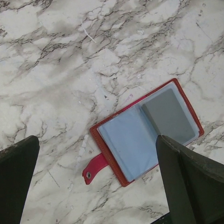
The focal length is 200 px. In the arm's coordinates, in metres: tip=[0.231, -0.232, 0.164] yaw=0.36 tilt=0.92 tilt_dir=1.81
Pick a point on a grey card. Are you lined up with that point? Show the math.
Grey card: pixel (168, 116)
Spot straight below the gripper: (86, 131)
Error right in the picture ≈ 0.123 m
Error up in the picture ≈ 0.022 m
Picture right, in the arm's axes = (cos(yaw), sin(yaw)) = (cos(0.36), sin(0.36)) = (0.936, 0.352)
Picture up, in the arm's axes = (-sin(yaw), cos(yaw)) = (-0.352, 0.936)
Move = error right × picture right + error up × picture up = 0.123 × (0.936, 0.352) + 0.022 × (-0.352, 0.936) = (0.107, 0.064) m
Target = tip + move = (0.231, -0.232) + (0.107, 0.064) = (0.338, -0.168) m
Distance to move = √(0.107² + 0.064²) = 0.125 m
Lined up (within 0.02 m)? 0.125 ≥ 0.02, so no
